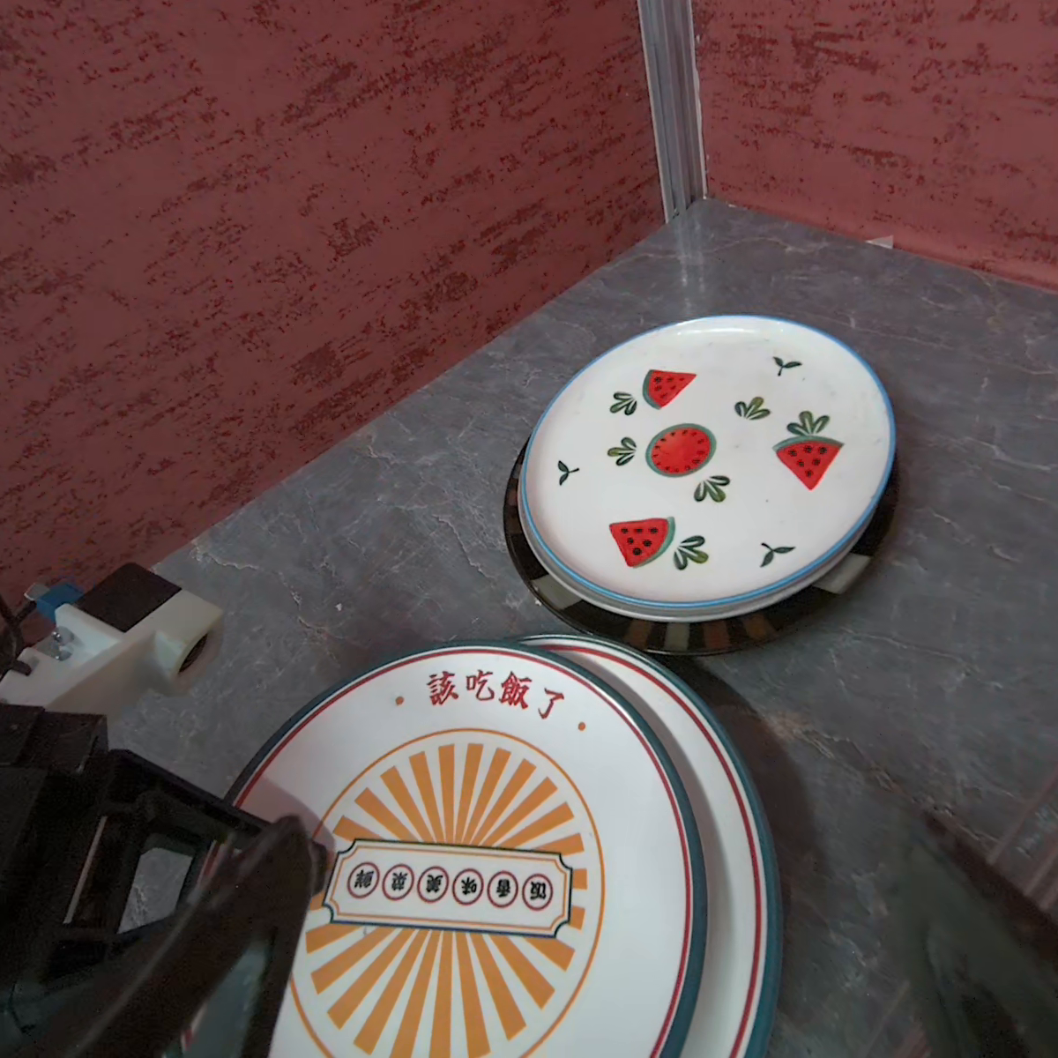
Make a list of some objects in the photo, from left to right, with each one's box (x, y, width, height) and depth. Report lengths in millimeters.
- white plate with sunburst: [232, 643, 475, 415]; 236 mm
- watermelon pattern plate: [520, 316, 375, 304]; 335 mm
- watermelon pattern plate: [524, 636, 257, 422]; 192 mm

